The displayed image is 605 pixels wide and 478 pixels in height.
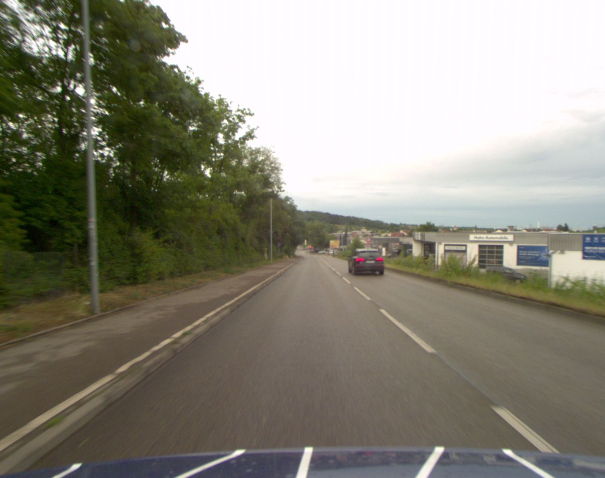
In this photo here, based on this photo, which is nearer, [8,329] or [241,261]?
[8,329]

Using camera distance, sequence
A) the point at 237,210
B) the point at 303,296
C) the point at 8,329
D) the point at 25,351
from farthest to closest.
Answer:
1. the point at 237,210
2. the point at 303,296
3. the point at 8,329
4. the point at 25,351

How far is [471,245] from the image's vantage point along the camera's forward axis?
51.5 meters

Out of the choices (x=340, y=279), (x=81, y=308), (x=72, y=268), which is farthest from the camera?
(x=340, y=279)

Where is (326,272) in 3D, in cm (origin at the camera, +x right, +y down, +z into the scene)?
(183, 244, 2815)

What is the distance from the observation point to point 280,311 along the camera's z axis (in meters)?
10.6

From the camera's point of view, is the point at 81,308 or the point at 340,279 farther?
the point at 340,279

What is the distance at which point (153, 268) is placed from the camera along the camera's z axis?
14416mm

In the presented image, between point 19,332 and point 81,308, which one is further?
point 81,308

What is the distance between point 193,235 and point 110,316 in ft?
37.2

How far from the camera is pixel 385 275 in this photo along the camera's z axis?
72.3ft

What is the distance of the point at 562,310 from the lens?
8548 millimetres

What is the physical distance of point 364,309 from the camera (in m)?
10.5

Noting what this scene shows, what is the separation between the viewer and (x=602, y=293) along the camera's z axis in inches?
380

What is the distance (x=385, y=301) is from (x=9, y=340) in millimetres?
9266

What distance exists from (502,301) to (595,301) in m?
2.48

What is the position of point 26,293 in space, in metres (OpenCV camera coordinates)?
(-6.49, 1.29, 9.18)

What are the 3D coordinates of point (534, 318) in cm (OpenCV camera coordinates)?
(540, 185, 881)

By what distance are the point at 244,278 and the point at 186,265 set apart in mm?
3435

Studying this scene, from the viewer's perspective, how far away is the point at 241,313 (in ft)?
34.2

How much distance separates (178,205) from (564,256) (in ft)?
98.7

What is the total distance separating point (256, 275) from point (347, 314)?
50.0ft

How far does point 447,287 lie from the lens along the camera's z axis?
51.4 ft
